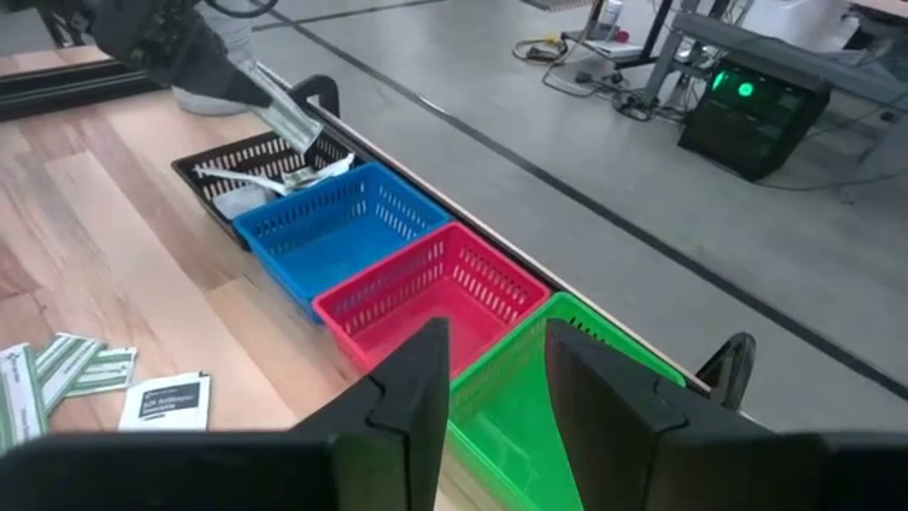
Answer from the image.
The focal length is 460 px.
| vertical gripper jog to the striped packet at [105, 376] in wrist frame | down 14.1 centimetres |
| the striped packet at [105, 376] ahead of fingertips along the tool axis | 18.1 centimetres |
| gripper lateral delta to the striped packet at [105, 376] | left 26.3 centimetres |
